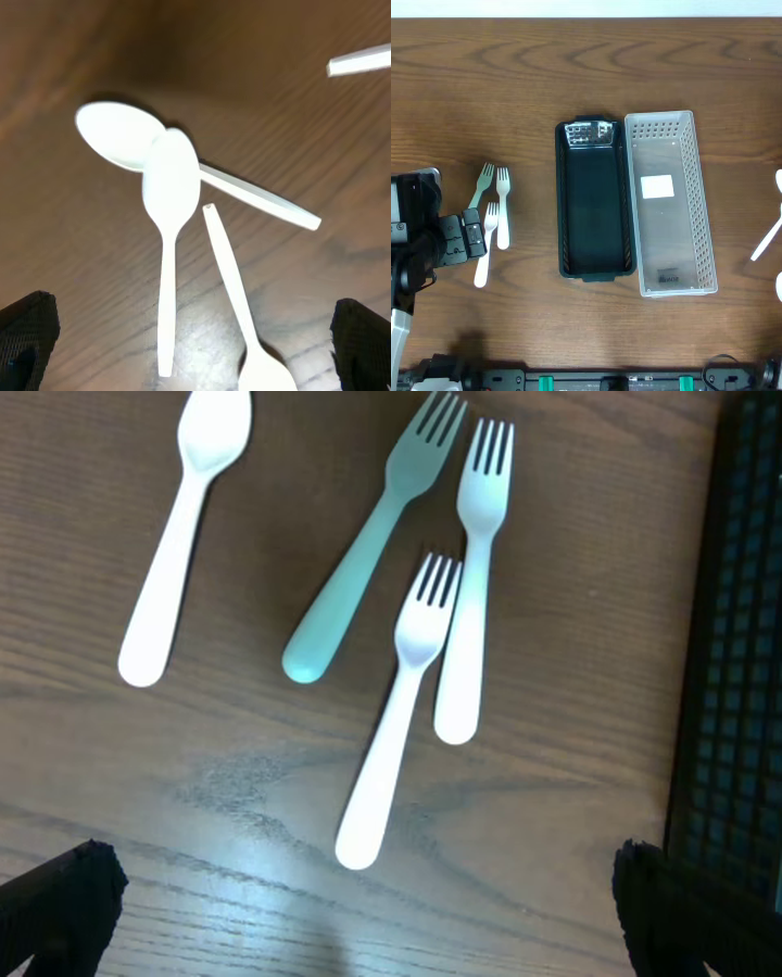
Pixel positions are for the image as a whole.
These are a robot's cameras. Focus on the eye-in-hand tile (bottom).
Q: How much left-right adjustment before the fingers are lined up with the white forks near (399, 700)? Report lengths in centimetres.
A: 1.9 centimetres right
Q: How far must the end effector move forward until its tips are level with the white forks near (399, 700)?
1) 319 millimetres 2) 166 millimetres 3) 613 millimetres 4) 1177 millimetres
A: 2
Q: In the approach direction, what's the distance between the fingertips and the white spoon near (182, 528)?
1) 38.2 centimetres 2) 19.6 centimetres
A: 2
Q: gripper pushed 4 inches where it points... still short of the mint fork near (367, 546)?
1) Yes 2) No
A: 1
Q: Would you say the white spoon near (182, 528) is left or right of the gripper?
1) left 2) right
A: 1
